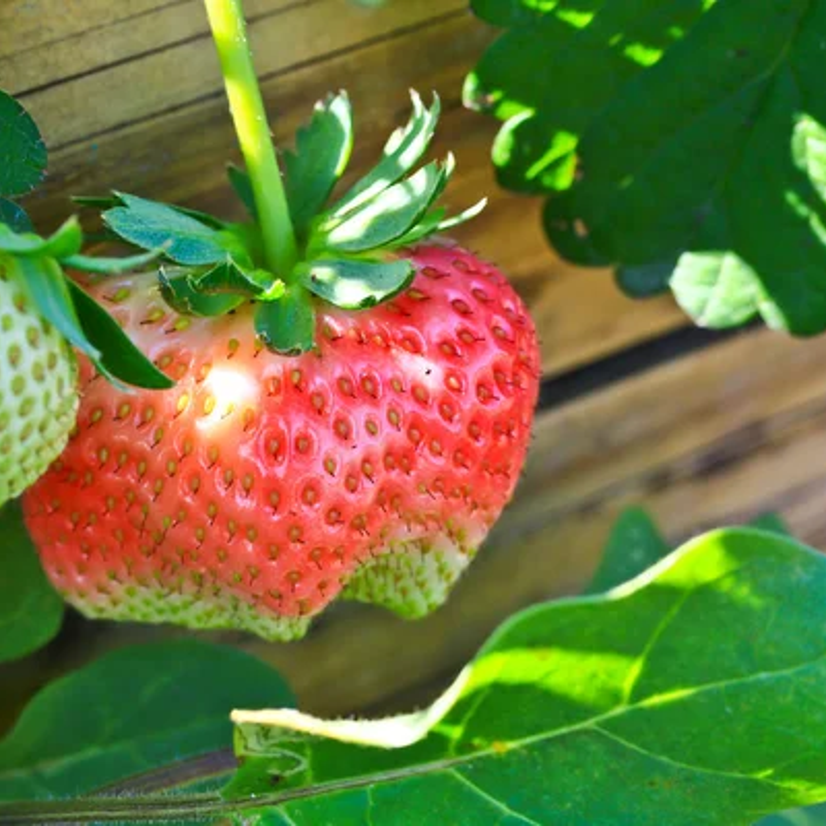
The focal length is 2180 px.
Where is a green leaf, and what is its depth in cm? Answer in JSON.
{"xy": [124, 719], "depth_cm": 25.1}
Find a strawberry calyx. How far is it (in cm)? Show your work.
Position in the image: (319, 221)
Edges: (162, 275), (484, 201)
Span in the image = sqrt((484 - 162)^2 + (275 - 201)^2) = 330 px
Physical span ≈ 3.1 cm
Depth = focal length * physical span / span in the image = 2180 * 3.1 / 330 = 20.5 cm
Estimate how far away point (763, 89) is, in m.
0.23
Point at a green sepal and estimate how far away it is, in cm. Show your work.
Position in the image: (87, 325)
Edges: (17, 259), (160, 389)
Span in the image = sqrt((160 - 17)^2 + (389 - 259)^2) = 193 px
Physical span ≈ 1.7 cm
Depth = focal length * physical span / span in the image = 2180 * 1.7 / 193 = 19.2 cm
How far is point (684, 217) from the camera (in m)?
0.24
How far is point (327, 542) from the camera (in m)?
0.21
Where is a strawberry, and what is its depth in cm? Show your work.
Position in the image: (296, 405)
Edges: (118, 616), (478, 207)
Span in the image = sqrt((478 - 118)^2 + (616 - 207)^2) = 545 px
Physical span ≈ 5.2 cm
Depth = focal length * physical span / span in the image = 2180 * 5.2 / 545 = 20.8 cm
